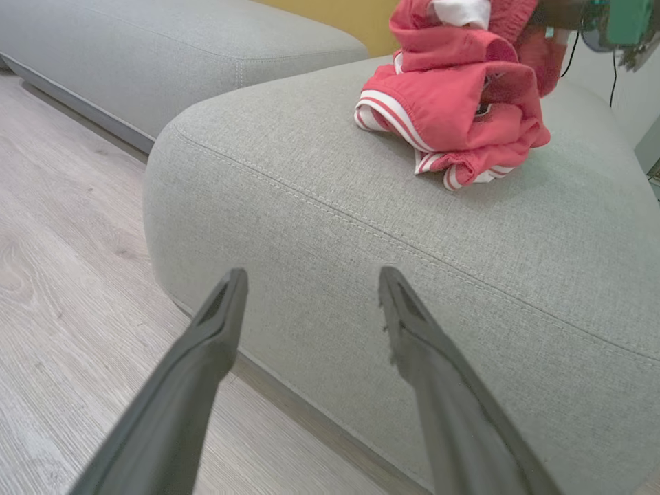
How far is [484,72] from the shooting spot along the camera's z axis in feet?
0.820

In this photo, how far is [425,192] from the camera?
0.285 meters

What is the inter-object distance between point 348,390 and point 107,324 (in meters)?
0.420

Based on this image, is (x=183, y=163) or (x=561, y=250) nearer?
(x=561, y=250)

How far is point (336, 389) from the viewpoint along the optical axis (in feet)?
1.095

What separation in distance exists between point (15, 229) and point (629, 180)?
1004mm

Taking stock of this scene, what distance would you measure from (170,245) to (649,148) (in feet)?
4.610

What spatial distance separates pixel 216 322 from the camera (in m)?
0.089

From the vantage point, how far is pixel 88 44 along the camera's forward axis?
749mm

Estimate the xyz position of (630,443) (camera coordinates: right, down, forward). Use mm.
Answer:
(215, 141, 236)

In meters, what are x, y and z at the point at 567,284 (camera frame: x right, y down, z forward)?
(0.174, 0.027, 0.247)

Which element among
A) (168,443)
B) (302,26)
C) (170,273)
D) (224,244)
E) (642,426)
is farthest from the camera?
(302,26)

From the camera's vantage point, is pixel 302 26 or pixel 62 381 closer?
pixel 62 381

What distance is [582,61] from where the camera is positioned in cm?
111.1

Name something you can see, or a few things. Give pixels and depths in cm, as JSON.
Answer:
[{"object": "seat", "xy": [434, 289], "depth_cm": 25.3}]

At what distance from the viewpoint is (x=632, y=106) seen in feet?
3.484

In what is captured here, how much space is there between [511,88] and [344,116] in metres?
0.160

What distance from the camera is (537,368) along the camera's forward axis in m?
0.235
